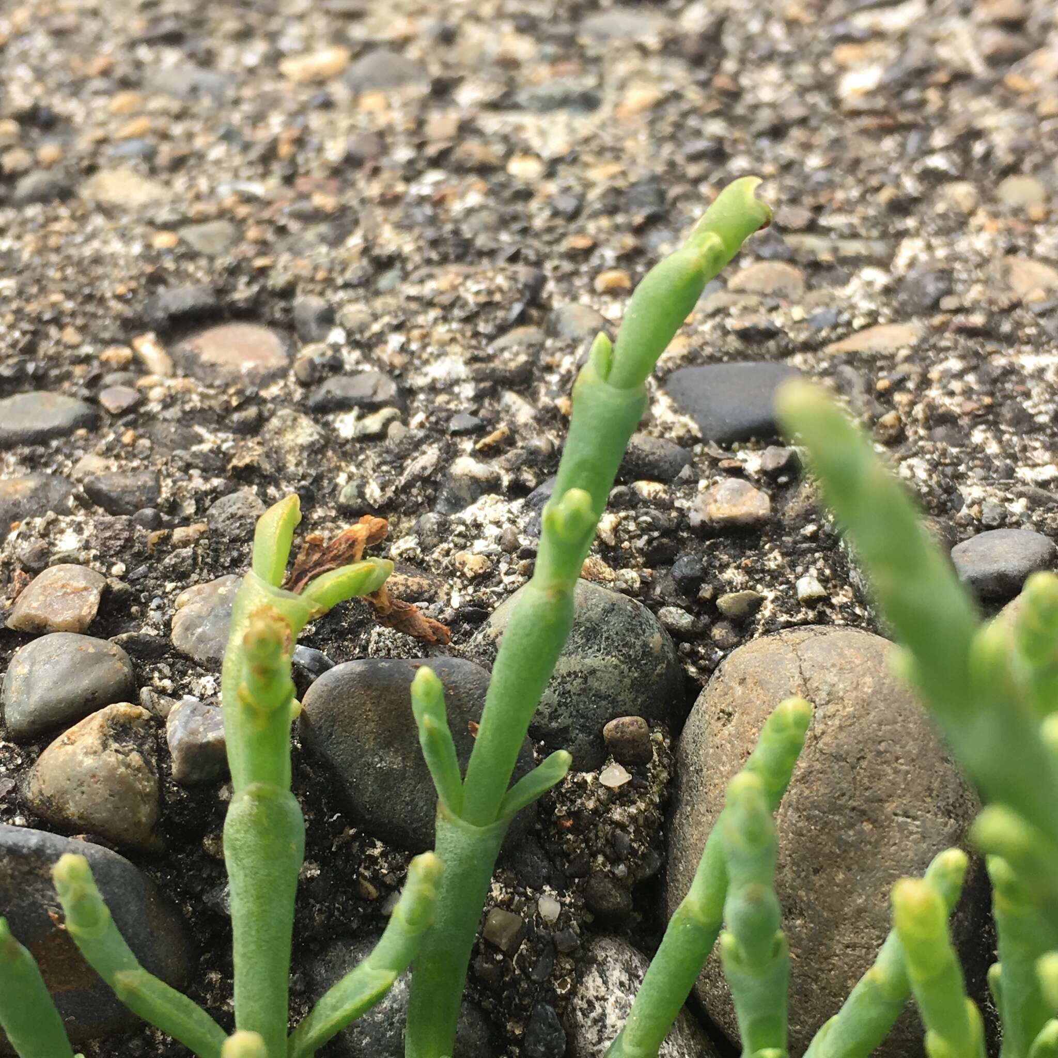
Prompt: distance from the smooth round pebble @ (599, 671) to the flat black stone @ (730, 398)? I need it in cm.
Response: 4.0

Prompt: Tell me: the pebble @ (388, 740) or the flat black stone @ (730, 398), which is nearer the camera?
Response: pebble

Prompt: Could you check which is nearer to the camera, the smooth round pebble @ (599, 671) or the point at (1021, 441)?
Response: smooth round pebble @ (599, 671)

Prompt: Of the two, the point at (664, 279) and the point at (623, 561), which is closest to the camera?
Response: point at (664, 279)

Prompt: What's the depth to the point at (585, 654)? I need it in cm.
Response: 14.5

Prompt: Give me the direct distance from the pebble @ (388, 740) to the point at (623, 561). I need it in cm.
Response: 3.3

